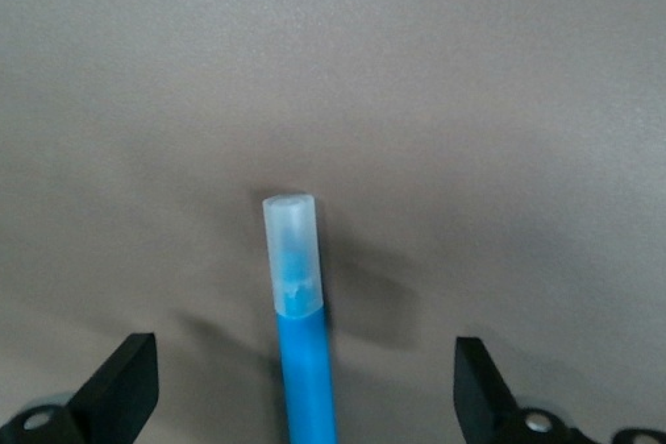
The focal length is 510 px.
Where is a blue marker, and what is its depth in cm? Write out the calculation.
Position in the image: (303, 360)
Endpoints: (280, 340), (327, 335)
Size in the image = √((327 - 280)² + (340 - 335)²) = 47 px
Actual size ≈ 1.5 cm
Depth = focal length × actual size / size in the image = 510 × 1.5 / 47 = 16.3 cm
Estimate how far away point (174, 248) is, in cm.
16.6
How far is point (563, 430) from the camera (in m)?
0.103
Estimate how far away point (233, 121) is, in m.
0.158
